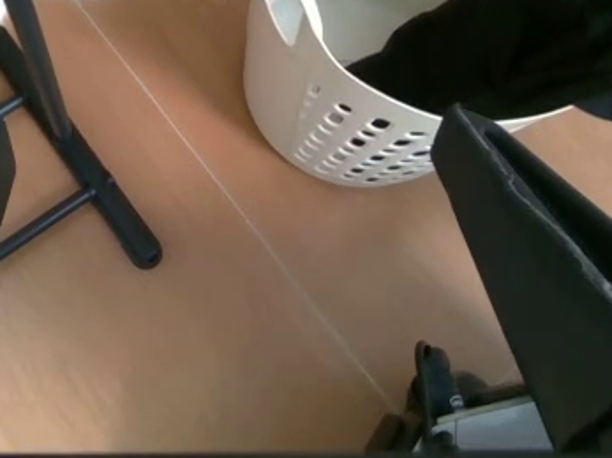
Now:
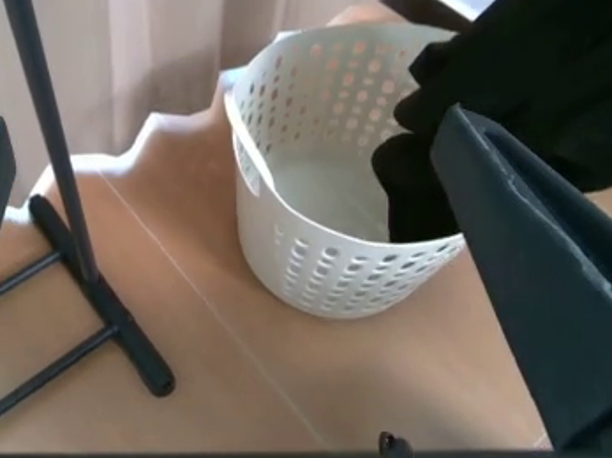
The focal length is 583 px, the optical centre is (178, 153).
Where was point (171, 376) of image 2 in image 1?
[158, 247]
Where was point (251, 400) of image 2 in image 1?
[249, 276]
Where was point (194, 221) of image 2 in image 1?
[189, 61]
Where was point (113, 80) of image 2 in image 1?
out of view
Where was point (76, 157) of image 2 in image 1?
out of view
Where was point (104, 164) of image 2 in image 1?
out of view
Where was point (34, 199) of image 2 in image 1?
out of view
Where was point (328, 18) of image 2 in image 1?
out of view
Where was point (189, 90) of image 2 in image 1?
out of view
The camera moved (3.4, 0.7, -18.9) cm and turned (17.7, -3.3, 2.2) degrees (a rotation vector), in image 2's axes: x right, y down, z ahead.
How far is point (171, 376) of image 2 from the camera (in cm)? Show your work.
Same point in image 1: (158, 247)
Lens distortion: small
Without the rotation = (158, 247) rotated by (-17.7, 3.3, -2.2) degrees = (199, 448)
Disparity in y = 448 - 376 = 72 px
Pixels from centre = 448 - 153 = 295 px
Depth = (focal length × move down - pixels from centre × move ahead) / disparity = (583 × 0.7 - 295 × (-18.9)) / 72 = (408.1 - (-5575.5)) / 72 = 5983.6 / 72 = 83.1 cm
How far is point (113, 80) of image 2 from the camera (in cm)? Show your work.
Same point in image 1: out of view, so can't triangulate
Depth by eye ≈ 92.5 cm
